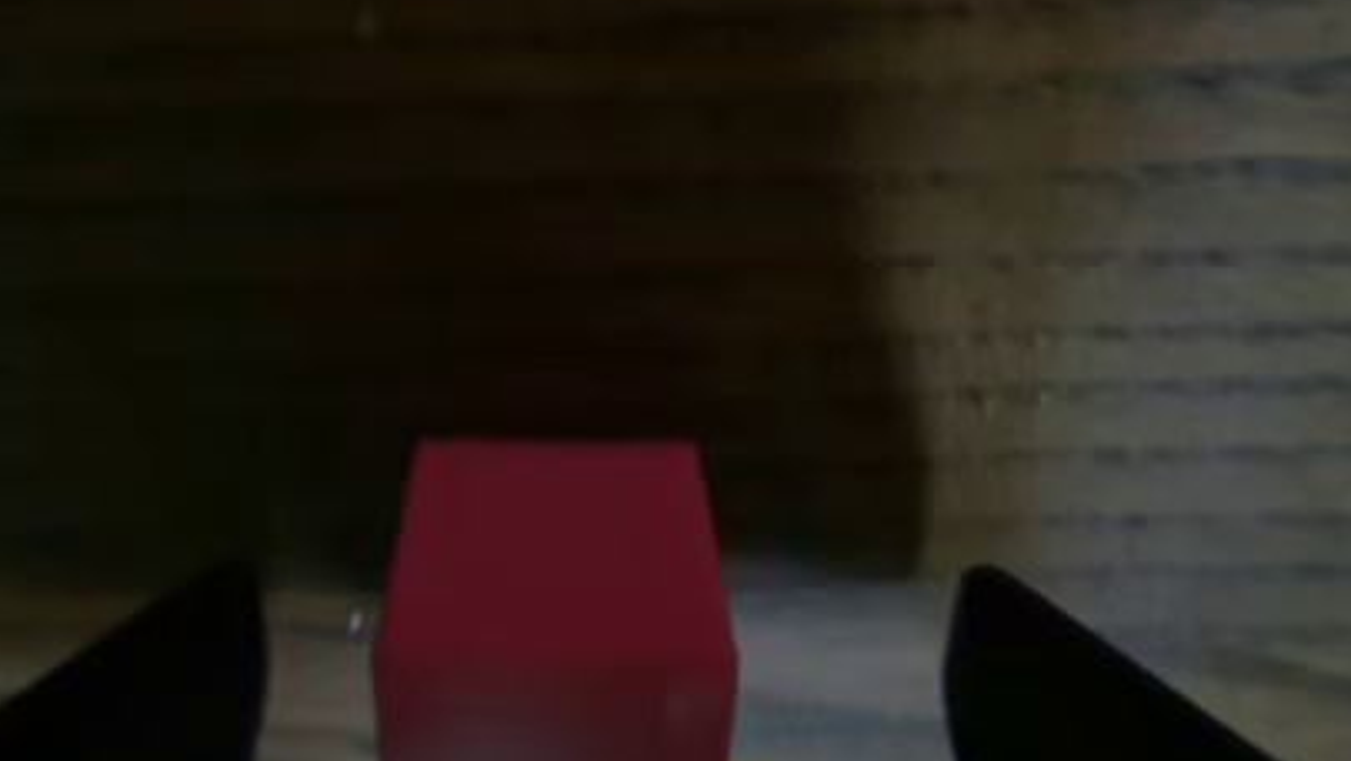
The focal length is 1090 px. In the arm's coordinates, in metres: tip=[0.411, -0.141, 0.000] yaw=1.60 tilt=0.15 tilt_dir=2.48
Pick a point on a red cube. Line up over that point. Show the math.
Red cube: at (558, 595)
Spot straight below the gripper: (589, 562)
Gap right in the picture ≈ -0.003 m
Gap up in the picture ≈ 0.015 m, ignoring height (the point only appears below the landing spot because of the viewpoint)
Picture right, in the arm's axes = (cos(yaw), sin(yaw)) = (cos(1.60), sin(1.60)) = (-0.029, 1.000)
Picture up, in the arm's axes = (-sin(yaw), cos(yaw)) = (-1.000, -0.029)
Move = gap right * picture right + gap up * picture up = -0.003 * (-0.029, 1.000) + 0.015 * (-1.000, -0.029) = (-0.015, -0.003) m
Goal = tip + move = (0.411, -0.141) + (-0.015, -0.003) = (0.396, -0.144) m
Length of the move = sqrt((-0.015)^2 + (-0.003)^2) = 0.015 m
Lined up before moving (within 0.02 m)? 0.015 < 0.02, so yes
